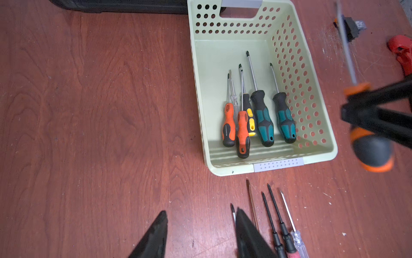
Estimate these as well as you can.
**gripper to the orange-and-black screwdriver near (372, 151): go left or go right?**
Right.

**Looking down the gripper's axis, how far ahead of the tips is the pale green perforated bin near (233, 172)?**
3.6 inches.

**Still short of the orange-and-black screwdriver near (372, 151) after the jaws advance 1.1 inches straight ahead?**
Yes.

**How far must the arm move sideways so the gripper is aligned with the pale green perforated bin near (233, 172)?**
Right: 1.6 inches.

